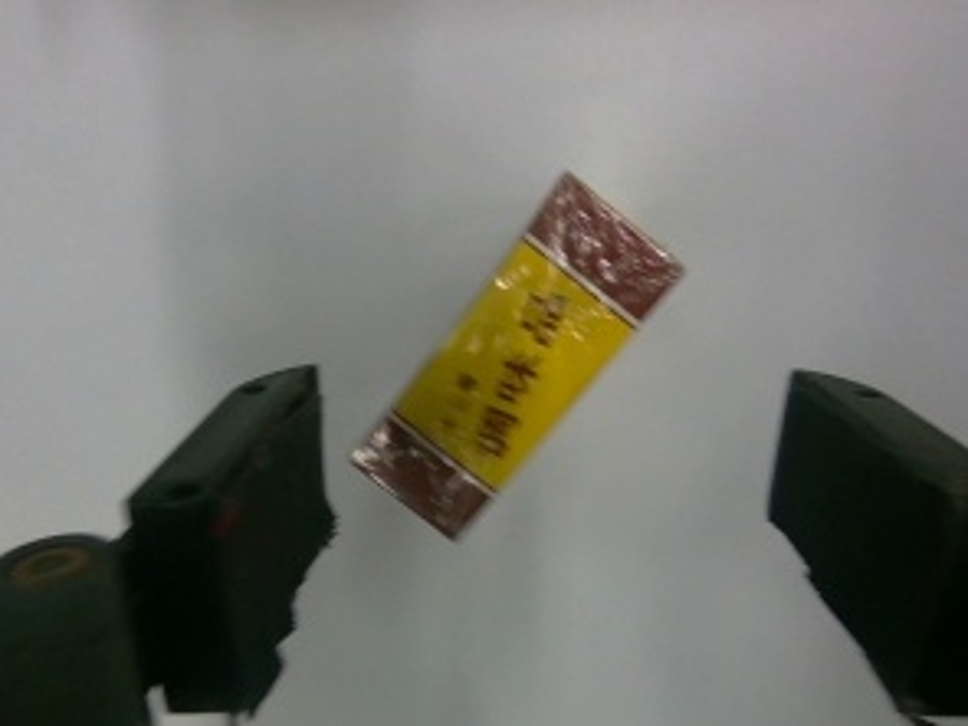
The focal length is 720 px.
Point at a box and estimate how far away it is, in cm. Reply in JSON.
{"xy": [513, 359], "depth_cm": 11.4}
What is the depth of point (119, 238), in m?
0.249
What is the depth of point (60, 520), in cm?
27.9
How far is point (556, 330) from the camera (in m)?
0.112
